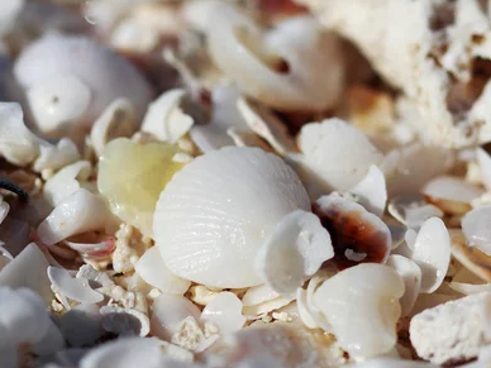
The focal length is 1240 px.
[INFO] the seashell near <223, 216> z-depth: 0.12 m
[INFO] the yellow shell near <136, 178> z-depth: 0.12 m
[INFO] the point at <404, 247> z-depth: 0.12 m
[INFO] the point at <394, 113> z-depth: 0.14 m
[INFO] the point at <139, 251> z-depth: 0.12 m
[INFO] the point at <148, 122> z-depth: 0.13 m
